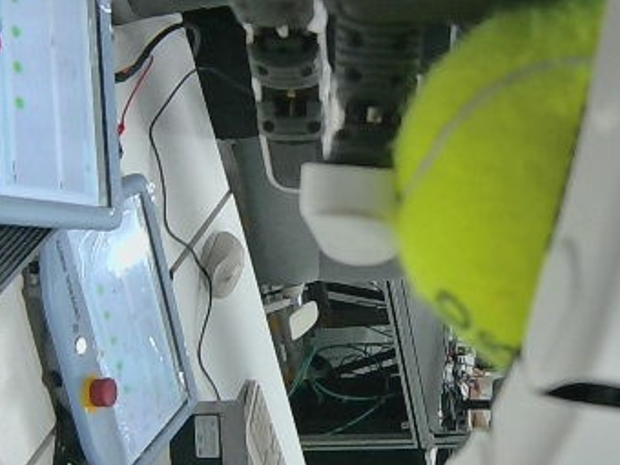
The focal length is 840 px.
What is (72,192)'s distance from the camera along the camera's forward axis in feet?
2.420

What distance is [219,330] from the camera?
4.036 ft

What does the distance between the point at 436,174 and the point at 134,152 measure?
946 mm

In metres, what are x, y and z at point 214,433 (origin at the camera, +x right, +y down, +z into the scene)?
(-0.116, 0.245, 1.045)

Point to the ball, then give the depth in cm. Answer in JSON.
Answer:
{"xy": [498, 197], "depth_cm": 11.0}

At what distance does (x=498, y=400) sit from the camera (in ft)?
0.362

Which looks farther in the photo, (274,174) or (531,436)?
(274,174)

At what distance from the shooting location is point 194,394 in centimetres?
105.4

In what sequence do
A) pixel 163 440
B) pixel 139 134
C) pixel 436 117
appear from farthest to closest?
1. pixel 139 134
2. pixel 163 440
3. pixel 436 117

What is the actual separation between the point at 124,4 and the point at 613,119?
0.966m

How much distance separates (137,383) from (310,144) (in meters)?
0.784

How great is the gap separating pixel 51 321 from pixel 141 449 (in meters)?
0.202

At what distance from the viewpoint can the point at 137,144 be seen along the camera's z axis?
104.1cm

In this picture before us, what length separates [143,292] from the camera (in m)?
0.952

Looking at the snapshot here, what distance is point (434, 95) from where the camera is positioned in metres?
0.115

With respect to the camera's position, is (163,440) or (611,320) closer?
(611,320)

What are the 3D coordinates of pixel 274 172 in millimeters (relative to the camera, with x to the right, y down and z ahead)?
(-8, -14, 192)

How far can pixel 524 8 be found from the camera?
0.107m
